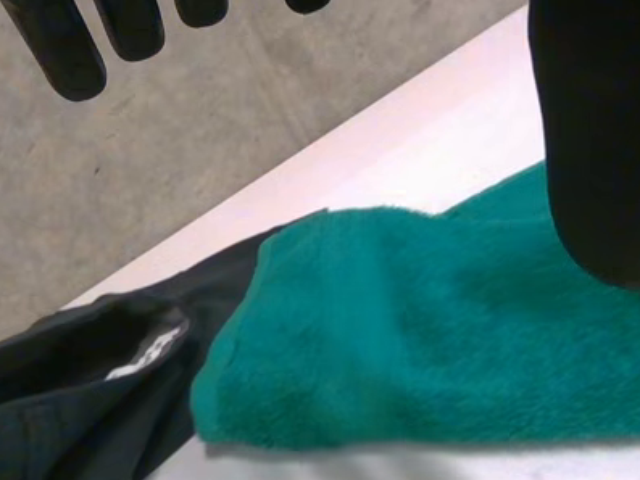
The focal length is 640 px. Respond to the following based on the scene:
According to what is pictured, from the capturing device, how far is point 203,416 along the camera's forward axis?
301 mm

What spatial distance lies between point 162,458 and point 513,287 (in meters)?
0.191

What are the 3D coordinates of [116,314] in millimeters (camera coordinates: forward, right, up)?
(354, -113, -41)

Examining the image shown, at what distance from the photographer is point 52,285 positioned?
64.2 cm

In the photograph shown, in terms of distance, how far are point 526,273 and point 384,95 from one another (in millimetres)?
494

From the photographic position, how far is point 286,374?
0.295m

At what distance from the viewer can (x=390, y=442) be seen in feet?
0.868

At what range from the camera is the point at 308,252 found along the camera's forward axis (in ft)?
1.239

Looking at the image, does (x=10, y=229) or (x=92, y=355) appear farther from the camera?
(x=10, y=229)

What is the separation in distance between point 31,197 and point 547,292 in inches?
20.30

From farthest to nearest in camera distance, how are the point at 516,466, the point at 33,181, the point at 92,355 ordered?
the point at 33,181 → the point at 92,355 → the point at 516,466

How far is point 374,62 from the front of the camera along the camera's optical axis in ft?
2.402

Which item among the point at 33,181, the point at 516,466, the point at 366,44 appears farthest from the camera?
the point at 366,44

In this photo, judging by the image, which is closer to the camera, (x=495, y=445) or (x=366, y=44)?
(x=495, y=445)

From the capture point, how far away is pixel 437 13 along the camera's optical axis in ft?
2.466

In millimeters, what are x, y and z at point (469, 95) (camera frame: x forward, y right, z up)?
(580, 138, 134)

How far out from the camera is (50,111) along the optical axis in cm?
60.5

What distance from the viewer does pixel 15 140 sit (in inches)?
23.54

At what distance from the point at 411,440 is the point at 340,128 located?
1.641 ft

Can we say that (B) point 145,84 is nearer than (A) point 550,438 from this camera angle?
No

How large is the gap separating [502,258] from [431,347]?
0.188ft

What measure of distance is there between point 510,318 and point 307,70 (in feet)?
1.616

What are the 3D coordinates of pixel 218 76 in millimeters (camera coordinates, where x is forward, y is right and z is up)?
(663, -108, 175)
